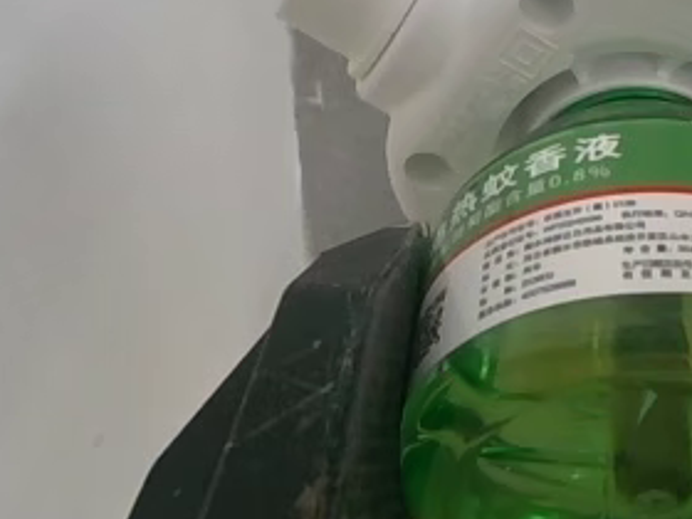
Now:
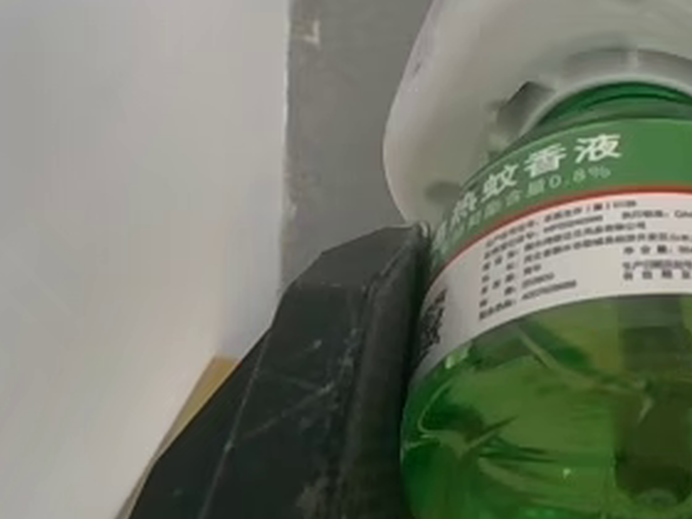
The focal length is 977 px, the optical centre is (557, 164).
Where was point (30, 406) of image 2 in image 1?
[73, 475]
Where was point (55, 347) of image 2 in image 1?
[91, 417]
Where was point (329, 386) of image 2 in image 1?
on the gripper
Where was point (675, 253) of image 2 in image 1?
moved
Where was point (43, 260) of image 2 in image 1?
[71, 337]
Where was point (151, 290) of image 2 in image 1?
[182, 355]
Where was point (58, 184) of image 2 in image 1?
[79, 264]
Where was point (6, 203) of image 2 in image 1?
[31, 287]
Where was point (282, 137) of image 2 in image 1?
[299, 195]
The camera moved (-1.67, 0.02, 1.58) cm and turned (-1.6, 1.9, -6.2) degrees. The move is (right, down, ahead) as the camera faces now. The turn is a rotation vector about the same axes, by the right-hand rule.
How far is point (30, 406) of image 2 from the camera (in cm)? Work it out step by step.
Match in image 1: (73, 475)
Lens distortion: small
Corrected for the turn = (73, 475) rotated by (1.6, -1.9, 6.2) degrees = (6, 394)
Disparity in x = 6 − 30 = -24 px
Pixels from centre = 6 − 557 = -551 px
Depth = (focal length × move right − pixels from centre × move ahead) ÷ disparity = (977 × (-1.67) − (-551) × 1.58) ÷ (-24) = (-1631.59 − (-870.58)) ÷ (-24) = -761.01 ÷ (-24) = 31.7 cm
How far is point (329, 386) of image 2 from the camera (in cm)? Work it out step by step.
Match in image 1: it moves with the camera, so can't triangulate
Depth by eye ≈ 6.6 cm
